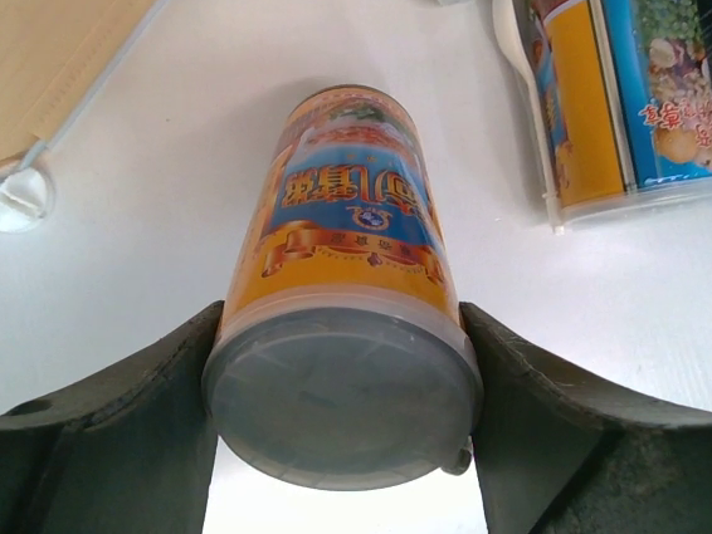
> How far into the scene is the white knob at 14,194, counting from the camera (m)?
It's 0.221 m away.
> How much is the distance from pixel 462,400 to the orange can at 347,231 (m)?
Around 0.046 m, point to point.
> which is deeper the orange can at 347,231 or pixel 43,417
My answer is the orange can at 347,231.
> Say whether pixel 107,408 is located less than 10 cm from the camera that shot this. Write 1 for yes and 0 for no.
1
